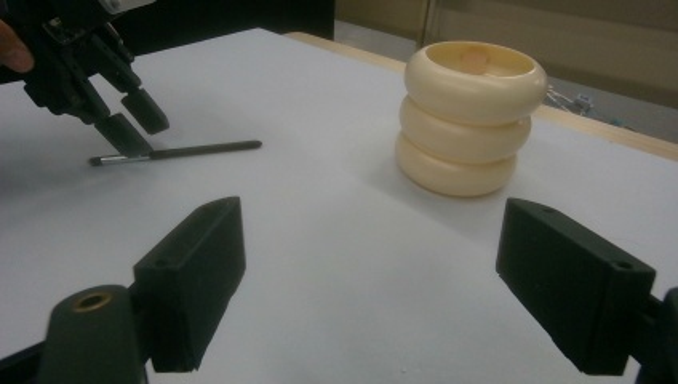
How much distance lies between the brush at x=184, y=149 and the pot at x=470, y=120, point to point?
A: 52.2 cm B: 25.3 cm
Answer:
B: 25.3 cm
Taking depth into account, what's the distance between the spot at x=191, y=180 and the spot at x=47, y=128?
A: 40.9 cm B: 87.9 cm C: 19.0 cm
Answer:
C: 19.0 cm
Is the brush at x=184, y=149 nearer the camera than the pot at x=470, y=120 is?
A: No B: Yes
Answer:
A: No
Need depth of the spot at x=191, y=180 from the camera.
A: 12.3 cm B: 29.8 cm C: 19.1 cm
Answer:
B: 29.8 cm
Does the spot at x=47, y=128 sit beyond the 50 cm mark from the camera?
A: No B: Yes
Answer:
A: No
Ranking the spot at x=29, y=64 and the spot at x=373, y=64 by distance from the camera, which comes out farther?
A: the spot at x=373, y=64 B: the spot at x=29, y=64
Answer:
A: the spot at x=373, y=64
Between the spot at x=373, y=64 and the spot at x=29, y=64, how far is it?
A: 40.4 cm B: 21.3 cm
Answer:
A: 40.4 cm
